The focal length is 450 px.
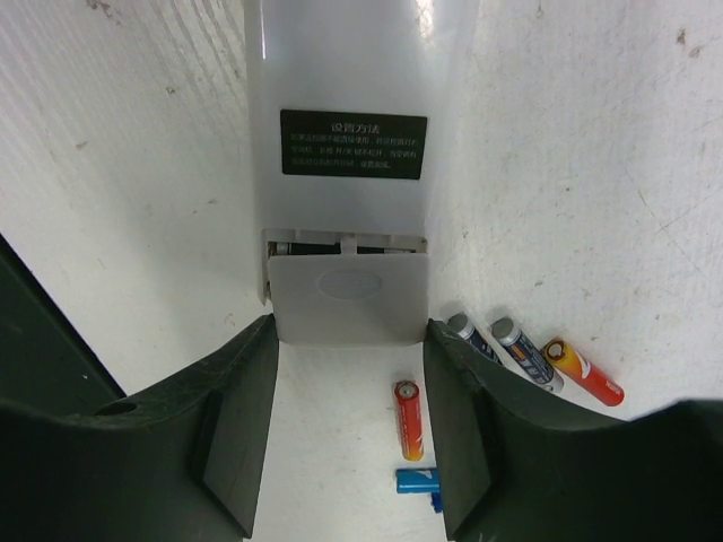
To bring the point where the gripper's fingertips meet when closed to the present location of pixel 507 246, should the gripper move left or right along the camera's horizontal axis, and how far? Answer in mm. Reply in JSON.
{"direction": "right", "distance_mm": 54}

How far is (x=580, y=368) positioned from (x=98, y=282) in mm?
183

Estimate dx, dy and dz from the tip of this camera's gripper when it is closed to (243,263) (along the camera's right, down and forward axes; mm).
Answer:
(-37, -21, 5)

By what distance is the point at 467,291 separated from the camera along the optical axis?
0.163 m

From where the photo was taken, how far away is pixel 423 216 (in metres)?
0.125

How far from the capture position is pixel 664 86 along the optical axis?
12.6 cm

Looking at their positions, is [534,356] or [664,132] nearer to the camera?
[664,132]

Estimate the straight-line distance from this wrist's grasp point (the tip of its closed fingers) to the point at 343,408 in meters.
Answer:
0.063

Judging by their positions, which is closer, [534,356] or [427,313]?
[427,313]

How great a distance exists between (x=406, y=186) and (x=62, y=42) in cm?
9.8

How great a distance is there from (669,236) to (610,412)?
0.093 meters

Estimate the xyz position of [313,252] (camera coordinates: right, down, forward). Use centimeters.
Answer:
(-1.4, -0.5, 13.3)

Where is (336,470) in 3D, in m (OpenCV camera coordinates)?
(-0.012, 0.100, 0.221)

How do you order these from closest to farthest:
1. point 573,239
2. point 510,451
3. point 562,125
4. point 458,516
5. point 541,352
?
point 510,451
point 458,516
point 562,125
point 573,239
point 541,352

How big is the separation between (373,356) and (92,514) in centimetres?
13.8

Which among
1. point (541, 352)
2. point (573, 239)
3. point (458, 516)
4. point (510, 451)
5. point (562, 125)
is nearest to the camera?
point (510, 451)

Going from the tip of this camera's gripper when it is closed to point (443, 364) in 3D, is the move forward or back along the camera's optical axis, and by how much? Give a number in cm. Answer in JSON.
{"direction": "back", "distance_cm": 4.2}

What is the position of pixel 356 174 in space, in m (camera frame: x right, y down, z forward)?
(-0.001, -0.025, 0.118)

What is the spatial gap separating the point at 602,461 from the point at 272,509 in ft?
0.778

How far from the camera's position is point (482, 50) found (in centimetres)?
11.9

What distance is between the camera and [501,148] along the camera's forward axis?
0.134 meters

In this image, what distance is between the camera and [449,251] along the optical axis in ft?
0.504

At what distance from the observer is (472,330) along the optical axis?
0.164 m

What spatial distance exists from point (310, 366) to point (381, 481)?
0.089 metres

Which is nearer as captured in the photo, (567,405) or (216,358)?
(567,405)

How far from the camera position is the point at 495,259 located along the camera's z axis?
156mm

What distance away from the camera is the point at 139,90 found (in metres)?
0.122
